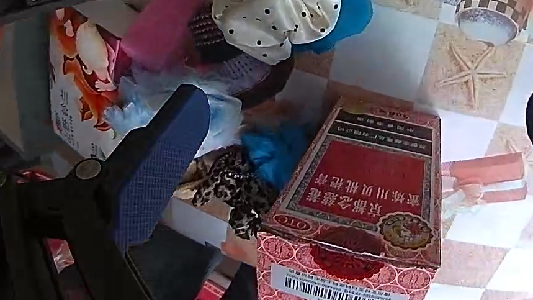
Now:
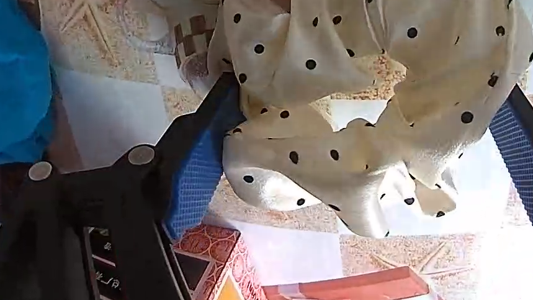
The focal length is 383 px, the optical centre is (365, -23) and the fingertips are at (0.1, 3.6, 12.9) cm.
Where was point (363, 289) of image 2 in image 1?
[488, 169]
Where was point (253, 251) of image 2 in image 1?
[442, 133]
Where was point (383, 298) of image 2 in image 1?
[496, 179]
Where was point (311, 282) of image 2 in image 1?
[461, 161]
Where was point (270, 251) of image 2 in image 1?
[451, 133]
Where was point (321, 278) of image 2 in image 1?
[469, 158]
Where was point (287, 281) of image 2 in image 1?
[447, 159]
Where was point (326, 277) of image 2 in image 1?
[472, 157]
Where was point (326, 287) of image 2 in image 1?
[468, 165]
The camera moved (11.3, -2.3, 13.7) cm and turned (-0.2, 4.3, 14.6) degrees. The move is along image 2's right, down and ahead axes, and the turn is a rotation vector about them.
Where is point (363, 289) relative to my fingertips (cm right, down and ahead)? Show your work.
In image 1: (488, 169)
Lens distortion: too large to triangulate
Estimated depth ≈ 13.6 cm
Right of the camera ≈ -0.1 cm
Down from the camera ≈ 14.6 cm
Offset = (right, down, depth) - fingertips = (-0.1, 14.6, 13.6) - (0.1, 3.6, 12.9) = (-0.2, 11.0, 0.7) cm
Between the fingers? no
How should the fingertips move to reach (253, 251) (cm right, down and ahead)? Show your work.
In image 1: (442, 133)
Lens distortion: too large to triangulate
Estimated depth ≈ 13.5 cm
Right of the camera ≈ -5.1 cm
Down from the camera ≈ 12.3 cm
Offset = (right, down, depth) - fingertips = (-5.1, 12.3, 13.5) - (0.1, 3.6, 12.9) = (-5.2, 8.7, 0.6) cm
Between the fingers? no
